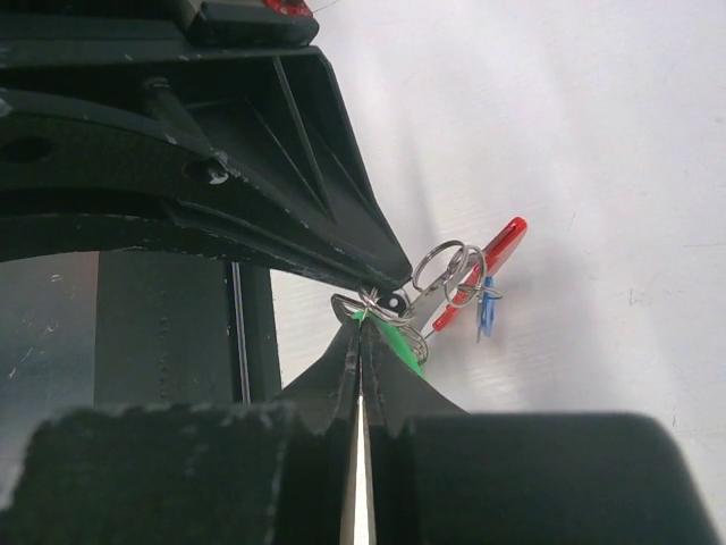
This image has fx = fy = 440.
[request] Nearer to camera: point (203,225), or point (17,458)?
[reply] Point (203,225)
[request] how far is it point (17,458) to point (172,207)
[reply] 38.6 cm
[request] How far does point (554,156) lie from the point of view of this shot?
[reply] 28.6 cm
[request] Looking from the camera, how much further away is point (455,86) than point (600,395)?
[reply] 8.0 cm
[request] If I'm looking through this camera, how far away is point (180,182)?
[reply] 9.7 cm
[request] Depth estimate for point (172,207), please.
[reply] 10.7 cm
